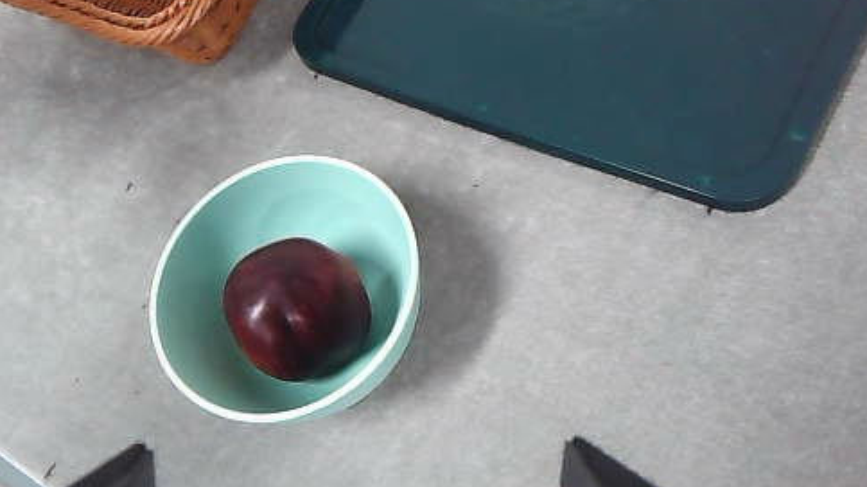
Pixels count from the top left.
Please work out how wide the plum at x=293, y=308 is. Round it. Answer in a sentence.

The plum at x=293, y=308 measures 0.06 metres across.

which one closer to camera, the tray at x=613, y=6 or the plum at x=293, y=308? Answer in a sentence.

Of the tray at x=613, y=6 and the plum at x=293, y=308, the lower depth value goes to the plum.

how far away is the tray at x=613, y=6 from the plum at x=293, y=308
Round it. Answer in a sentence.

The Euclidean distance from the plum at x=293, y=308 to the tray at x=613, y=6 measures 0.22 metres.

